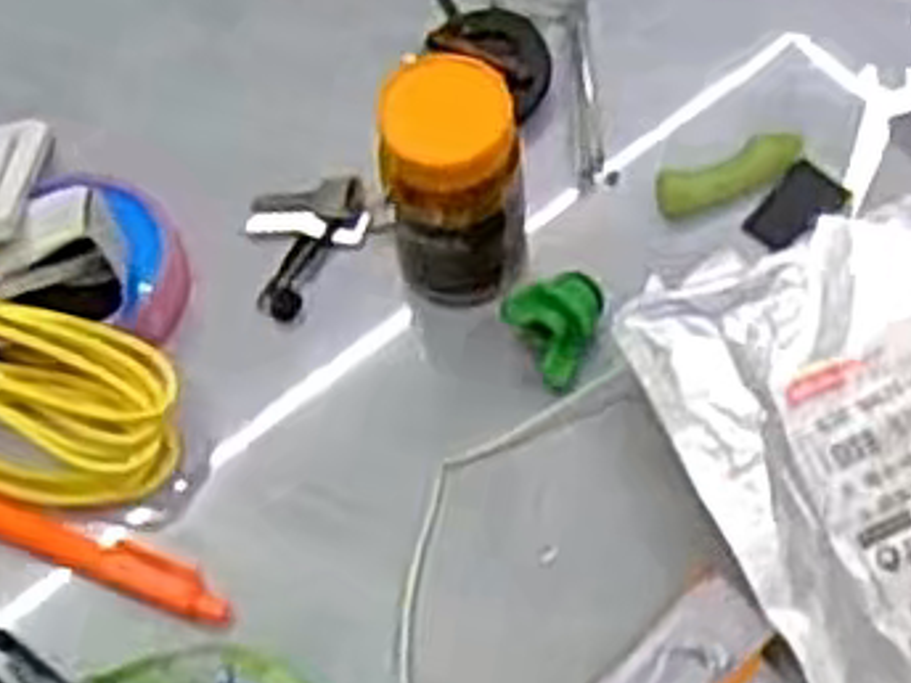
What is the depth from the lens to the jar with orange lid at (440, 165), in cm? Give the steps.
Opposite edges: (444, 52), (457, 308)
Physical size across the line of sight ~ 8.2 cm
Apparent size = sqrt((457 - 444)**2 + (308 - 52)**2) = 256 px
Focal length ~ 1600 px
Depth = focal length * physical size / apparent size = 1600 * 8.2 / 256 = 51.2 cm
